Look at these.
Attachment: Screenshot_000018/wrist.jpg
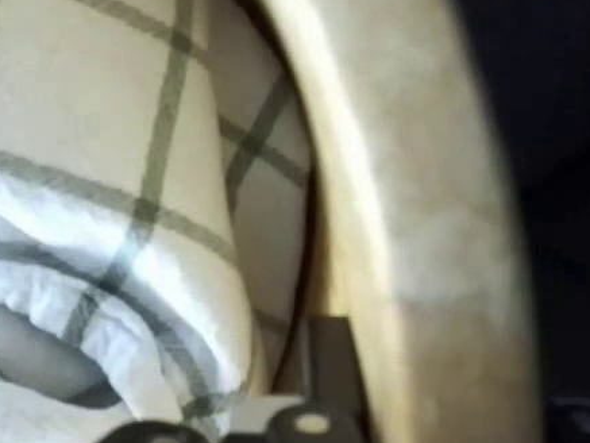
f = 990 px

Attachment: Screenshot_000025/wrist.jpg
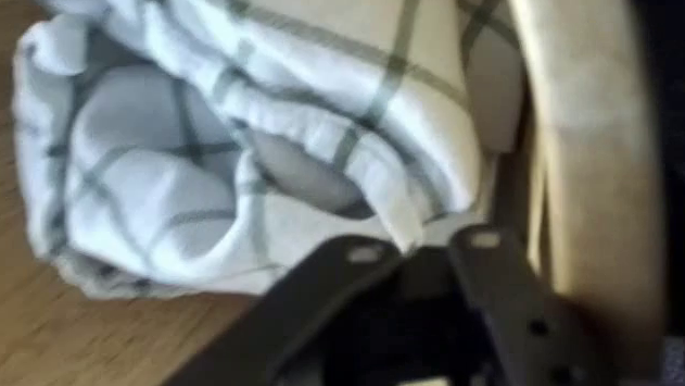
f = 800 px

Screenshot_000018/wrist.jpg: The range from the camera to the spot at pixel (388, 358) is 0.124 metres.
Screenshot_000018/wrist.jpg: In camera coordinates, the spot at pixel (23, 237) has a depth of 0.166 metres.
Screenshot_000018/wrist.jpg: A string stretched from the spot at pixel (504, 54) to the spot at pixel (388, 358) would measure 0.347 metres.
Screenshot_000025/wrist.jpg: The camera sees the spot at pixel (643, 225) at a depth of 0.109 metres.
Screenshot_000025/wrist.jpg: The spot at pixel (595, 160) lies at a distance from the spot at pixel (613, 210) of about 0.008 metres.
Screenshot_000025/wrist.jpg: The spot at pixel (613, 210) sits 0.108 metres from the camera.
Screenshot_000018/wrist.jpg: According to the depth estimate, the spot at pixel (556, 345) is 0.473 metres from the camera.
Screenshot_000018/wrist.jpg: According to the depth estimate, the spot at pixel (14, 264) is 0.167 metres from the camera.
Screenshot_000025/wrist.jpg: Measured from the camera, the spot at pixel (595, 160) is 0.106 metres away.
